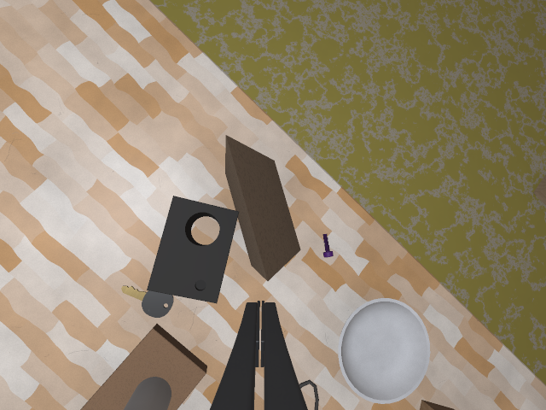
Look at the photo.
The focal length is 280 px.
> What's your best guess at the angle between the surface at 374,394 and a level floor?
57°
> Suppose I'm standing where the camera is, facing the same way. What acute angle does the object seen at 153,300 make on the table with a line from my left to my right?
24°
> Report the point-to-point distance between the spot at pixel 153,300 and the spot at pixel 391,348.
9.1 inches
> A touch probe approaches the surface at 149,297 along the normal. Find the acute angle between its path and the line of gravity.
1°
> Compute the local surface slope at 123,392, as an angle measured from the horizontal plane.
0°
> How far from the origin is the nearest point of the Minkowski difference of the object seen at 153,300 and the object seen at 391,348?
6.0 inches
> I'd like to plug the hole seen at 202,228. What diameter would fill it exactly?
1.0 inches
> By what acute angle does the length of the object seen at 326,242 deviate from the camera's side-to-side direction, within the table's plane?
81°
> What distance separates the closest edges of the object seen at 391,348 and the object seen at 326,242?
2.0 inches
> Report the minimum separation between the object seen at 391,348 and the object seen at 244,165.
2.9 inches
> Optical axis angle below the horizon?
78°
